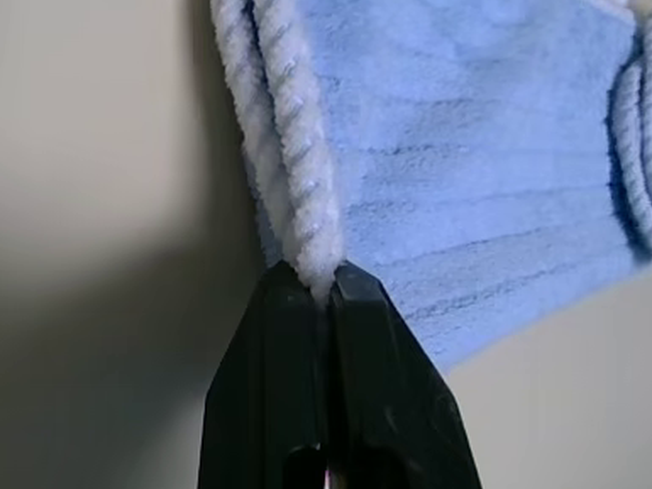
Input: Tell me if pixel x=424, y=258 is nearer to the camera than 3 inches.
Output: no
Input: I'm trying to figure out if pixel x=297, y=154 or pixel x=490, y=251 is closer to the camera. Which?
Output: pixel x=297, y=154
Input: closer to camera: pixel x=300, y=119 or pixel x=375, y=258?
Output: pixel x=300, y=119
